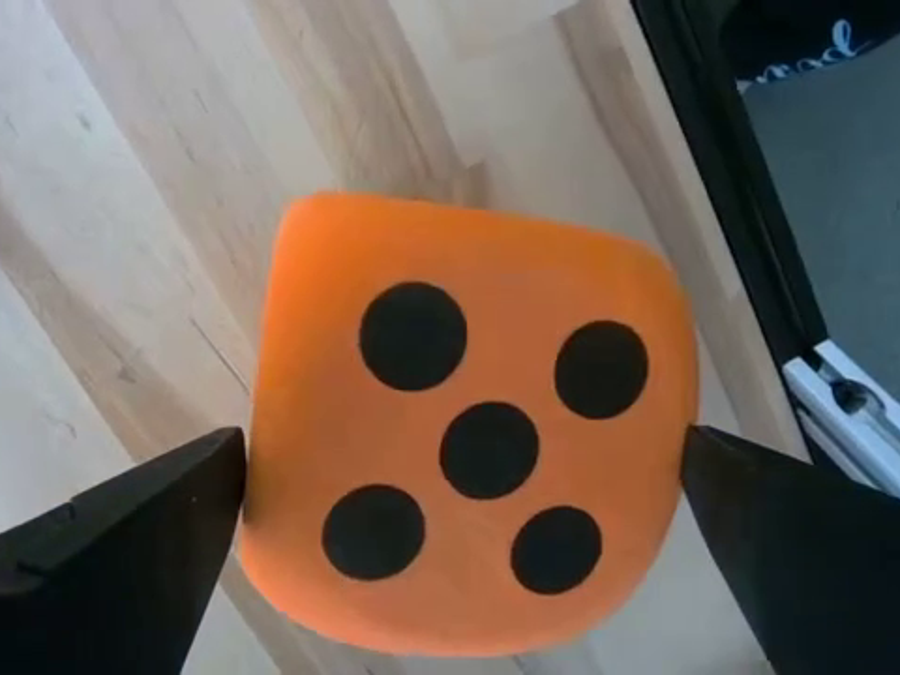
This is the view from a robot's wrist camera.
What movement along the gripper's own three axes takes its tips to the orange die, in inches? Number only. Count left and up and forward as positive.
0.0, 0.5, -0.3

